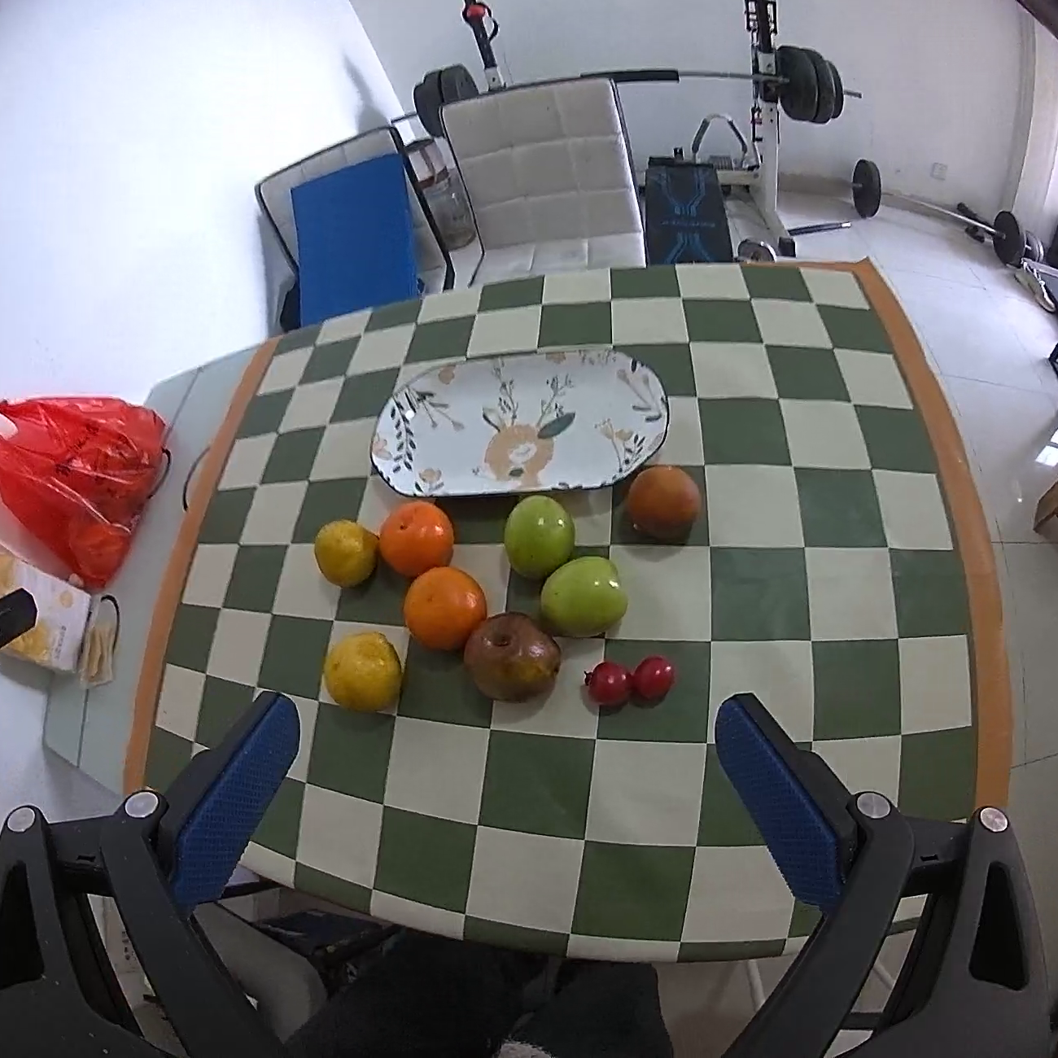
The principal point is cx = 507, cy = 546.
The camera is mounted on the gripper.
<question>Locate the yellow citrus in 3D relative to the camera. Output x, y, z in centimetres, where the axes are x right, y up, z backward.</question>
<answer>(-13.4, 0.1, -40.6)</answer>
